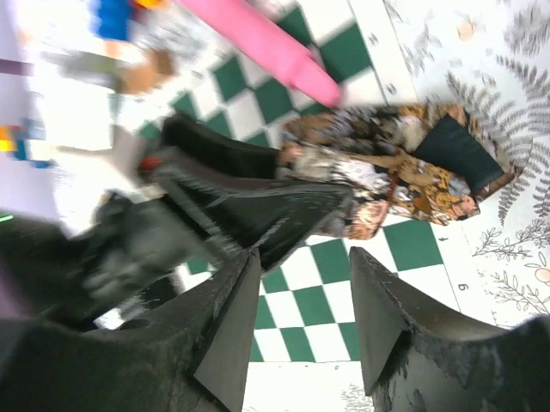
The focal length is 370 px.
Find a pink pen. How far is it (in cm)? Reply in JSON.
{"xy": [233, 17], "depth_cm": 28.4}
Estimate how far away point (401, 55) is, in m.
0.250
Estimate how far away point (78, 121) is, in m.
0.181
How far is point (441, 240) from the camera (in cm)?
26.3
